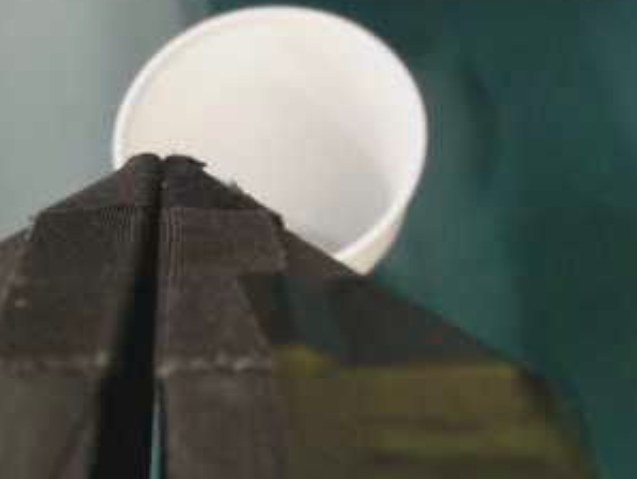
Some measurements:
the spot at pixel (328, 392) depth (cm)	6.8
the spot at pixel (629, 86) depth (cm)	41.5
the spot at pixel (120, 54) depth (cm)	44.4
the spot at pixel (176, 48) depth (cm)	35.8
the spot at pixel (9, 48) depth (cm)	45.2
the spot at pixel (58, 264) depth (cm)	8.5
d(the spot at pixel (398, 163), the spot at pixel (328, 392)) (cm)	28.3
